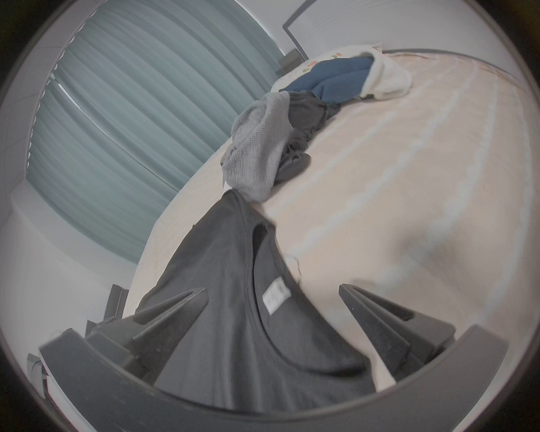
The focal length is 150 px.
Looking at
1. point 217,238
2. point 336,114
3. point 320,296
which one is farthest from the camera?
point 336,114

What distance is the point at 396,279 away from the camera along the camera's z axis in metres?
0.08

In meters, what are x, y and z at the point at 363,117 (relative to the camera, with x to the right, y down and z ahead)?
(0.168, -0.176, 0.201)

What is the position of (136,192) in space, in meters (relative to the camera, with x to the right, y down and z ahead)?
(-1.474, -0.261, 1.255)

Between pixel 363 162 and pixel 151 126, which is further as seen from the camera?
pixel 151 126

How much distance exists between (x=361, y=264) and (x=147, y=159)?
5.696 feet

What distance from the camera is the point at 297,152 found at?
21.4cm

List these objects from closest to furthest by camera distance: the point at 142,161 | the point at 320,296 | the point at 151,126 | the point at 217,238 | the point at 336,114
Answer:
the point at 320,296
the point at 217,238
the point at 336,114
the point at 151,126
the point at 142,161

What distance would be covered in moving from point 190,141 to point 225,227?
4.470 ft

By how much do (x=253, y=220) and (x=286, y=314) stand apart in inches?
4.52

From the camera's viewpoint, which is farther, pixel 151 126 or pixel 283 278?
pixel 151 126

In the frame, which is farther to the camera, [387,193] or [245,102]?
[245,102]

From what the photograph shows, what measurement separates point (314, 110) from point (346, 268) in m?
0.26

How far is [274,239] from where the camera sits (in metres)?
0.17

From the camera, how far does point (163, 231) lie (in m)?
0.69

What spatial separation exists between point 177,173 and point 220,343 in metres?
1.58

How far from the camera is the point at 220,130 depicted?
1191 mm

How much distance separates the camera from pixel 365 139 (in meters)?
0.17

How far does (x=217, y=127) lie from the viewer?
46.01 inches

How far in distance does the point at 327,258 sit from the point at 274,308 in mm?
70

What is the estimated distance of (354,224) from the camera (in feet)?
0.42

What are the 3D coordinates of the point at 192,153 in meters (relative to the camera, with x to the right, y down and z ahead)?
(-0.746, -0.608, 1.242)

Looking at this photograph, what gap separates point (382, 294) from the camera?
84 mm
